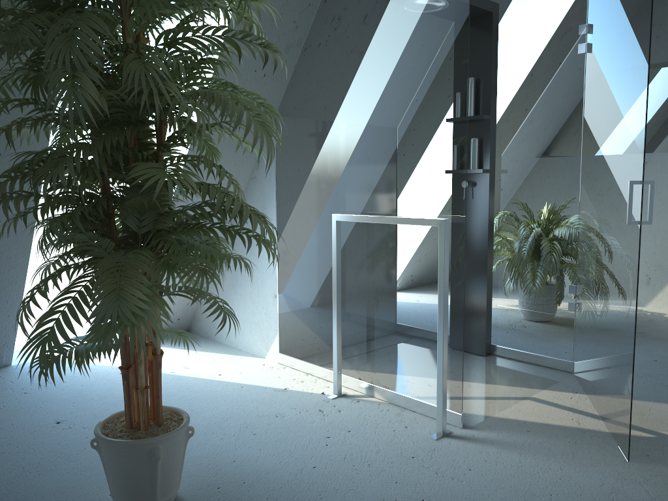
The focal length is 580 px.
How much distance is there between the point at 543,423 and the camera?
2.41 m

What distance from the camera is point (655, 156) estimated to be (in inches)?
178

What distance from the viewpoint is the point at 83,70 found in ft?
4.39

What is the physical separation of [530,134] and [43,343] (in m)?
2.58

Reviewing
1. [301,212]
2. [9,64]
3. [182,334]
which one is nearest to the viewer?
[9,64]

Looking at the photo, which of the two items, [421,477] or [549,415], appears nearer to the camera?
[421,477]

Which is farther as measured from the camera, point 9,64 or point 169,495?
point 169,495

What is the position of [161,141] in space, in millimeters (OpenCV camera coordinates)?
(-510, -321, 1709)

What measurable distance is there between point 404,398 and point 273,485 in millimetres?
840

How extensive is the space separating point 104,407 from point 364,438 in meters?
1.21

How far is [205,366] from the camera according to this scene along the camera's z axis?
321 cm

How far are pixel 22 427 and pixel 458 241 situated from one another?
1953 mm

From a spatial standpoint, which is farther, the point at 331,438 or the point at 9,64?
the point at 331,438

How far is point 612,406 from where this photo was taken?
90.0 inches

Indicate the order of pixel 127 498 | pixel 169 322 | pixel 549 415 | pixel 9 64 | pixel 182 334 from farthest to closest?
1. pixel 169 322
2. pixel 549 415
3. pixel 182 334
4. pixel 127 498
5. pixel 9 64

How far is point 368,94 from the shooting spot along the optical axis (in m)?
2.59

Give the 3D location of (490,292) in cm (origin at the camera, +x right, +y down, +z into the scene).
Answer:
(91, 24, 335)

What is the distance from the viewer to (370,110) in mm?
2592

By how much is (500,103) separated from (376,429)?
76.0 inches

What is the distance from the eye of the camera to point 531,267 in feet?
10.4

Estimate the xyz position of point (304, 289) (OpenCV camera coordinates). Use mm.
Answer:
(-152, 207, 3032)

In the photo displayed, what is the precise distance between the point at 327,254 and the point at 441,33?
1156mm

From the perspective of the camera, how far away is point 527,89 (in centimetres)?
310
